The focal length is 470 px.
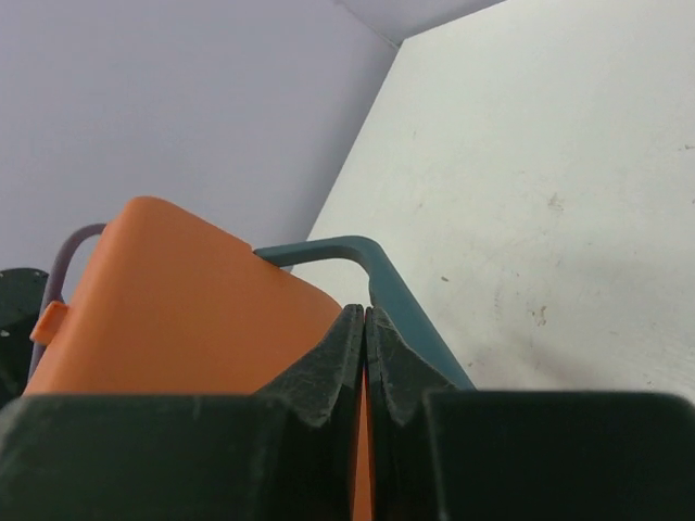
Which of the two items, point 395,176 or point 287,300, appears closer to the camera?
point 287,300

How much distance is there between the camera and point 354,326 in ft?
0.401

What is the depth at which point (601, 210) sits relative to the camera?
1.118ft

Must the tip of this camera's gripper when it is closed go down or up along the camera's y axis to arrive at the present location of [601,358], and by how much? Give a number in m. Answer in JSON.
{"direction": "down", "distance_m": 0.046}

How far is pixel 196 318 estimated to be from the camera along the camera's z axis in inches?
7.81

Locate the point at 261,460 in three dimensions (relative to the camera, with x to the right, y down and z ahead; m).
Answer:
(-0.006, 0.013, 0.031)

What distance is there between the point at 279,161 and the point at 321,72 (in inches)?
6.73

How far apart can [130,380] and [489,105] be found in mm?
474

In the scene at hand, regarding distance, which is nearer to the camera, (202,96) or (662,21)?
(662,21)

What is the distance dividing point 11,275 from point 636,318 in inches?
16.13

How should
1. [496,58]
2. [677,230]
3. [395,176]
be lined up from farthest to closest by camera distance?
[395,176], [496,58], [677,230]

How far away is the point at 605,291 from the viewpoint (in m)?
0.313

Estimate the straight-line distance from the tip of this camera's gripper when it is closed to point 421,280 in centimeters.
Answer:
35.2

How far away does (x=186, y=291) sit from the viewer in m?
0.208

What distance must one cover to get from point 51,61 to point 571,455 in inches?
32.63

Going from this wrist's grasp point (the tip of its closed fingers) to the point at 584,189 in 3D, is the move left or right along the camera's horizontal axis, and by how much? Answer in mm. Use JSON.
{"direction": "right", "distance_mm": 183}

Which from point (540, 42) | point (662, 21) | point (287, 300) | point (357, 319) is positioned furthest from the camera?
point (540, 42)

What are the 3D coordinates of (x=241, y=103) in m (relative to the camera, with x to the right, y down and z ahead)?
(-0.172, -0.257, 0.780)

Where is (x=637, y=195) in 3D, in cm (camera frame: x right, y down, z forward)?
(20.5, -4.6, 32.0)

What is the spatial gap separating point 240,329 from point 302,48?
0.711 metres

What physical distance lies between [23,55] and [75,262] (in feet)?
0.966

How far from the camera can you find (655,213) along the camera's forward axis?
303mm

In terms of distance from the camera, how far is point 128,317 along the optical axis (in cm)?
18.6

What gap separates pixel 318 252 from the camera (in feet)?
0.812

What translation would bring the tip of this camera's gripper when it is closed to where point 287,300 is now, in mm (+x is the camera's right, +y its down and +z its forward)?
(-33, 1, 77)

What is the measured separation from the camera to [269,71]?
785 mm

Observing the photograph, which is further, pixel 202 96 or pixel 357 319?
pixel 202 96
